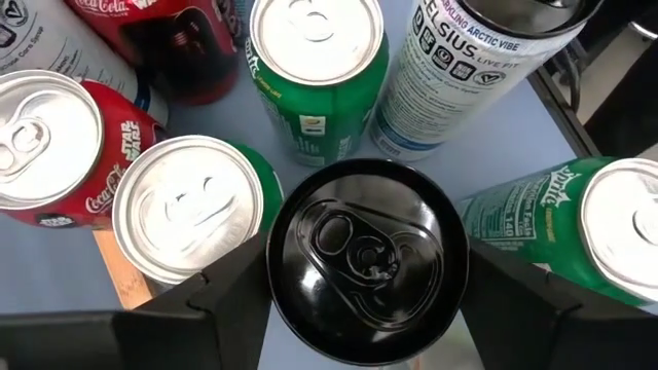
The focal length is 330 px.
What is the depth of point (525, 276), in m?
0.072
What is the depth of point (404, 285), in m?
0.091
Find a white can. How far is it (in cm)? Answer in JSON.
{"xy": [48, 41], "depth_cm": 13.4}
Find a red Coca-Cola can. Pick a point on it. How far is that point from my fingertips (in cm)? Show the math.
Where the fingertips would meet: pixel (363, 246), depth: about 11.0 cm
Red Coca-Cola can: pixel (76, 132), depth: about 12.5 cm
Ahead = object depth - fingertip depth = 12.5 - 11.0 = 1.5 cm
Right of the fingertips: about -10.8 cm
Down from the fingertips: about -4.1 cm
Distance = sqrt(ahead^2 + right^2 + down^2) = sqrt(1.5^2 + (-10.8)^2 + (-4.1)^2) = 11.6 cm
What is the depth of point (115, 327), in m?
0.037
